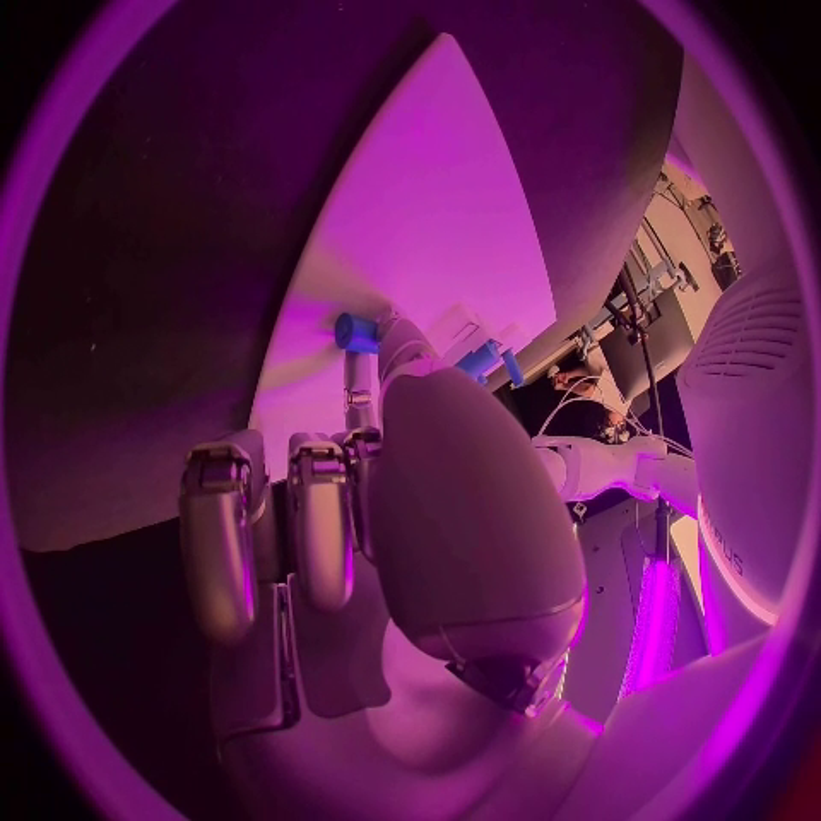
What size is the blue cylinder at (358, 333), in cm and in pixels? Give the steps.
Real size: about 2.0 cm
Edge pixels: (336, 333), (377, 333)
Size in pixels = 377 - 336 = 41 px
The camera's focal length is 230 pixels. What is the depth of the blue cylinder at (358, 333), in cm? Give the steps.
Depth = focal length * real size / size in pixels = 230 * 2.0 / 41 = 11.2 cm
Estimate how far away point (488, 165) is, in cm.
6.7
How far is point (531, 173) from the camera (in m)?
0.076
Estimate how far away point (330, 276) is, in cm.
8.2
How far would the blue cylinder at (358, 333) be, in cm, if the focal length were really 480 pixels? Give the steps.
Depth = focal length * real size / size in pixels = 480 * 2.0 / 41 = 23.4 cm
